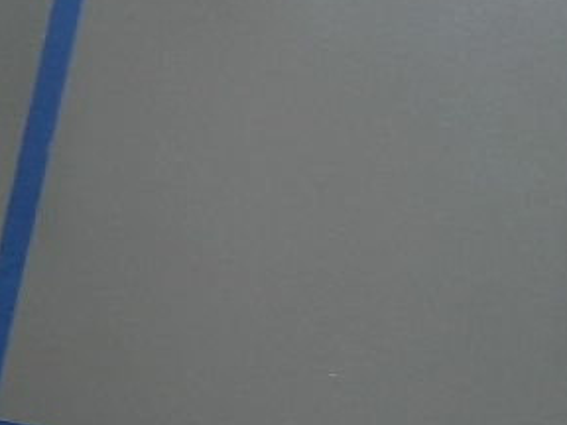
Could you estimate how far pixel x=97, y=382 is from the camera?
31.2 cm

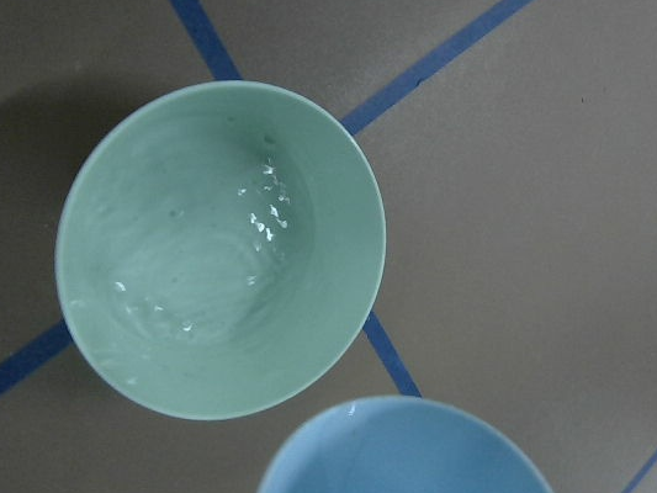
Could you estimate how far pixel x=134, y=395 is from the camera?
18.4 cm

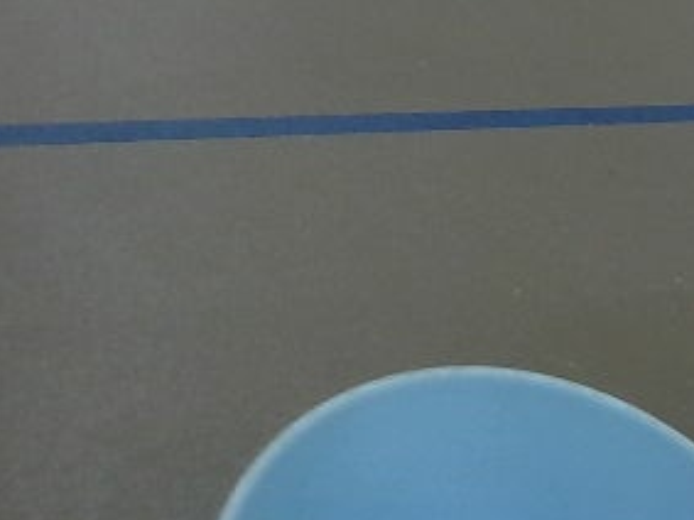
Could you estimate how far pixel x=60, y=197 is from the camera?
31.3 cm

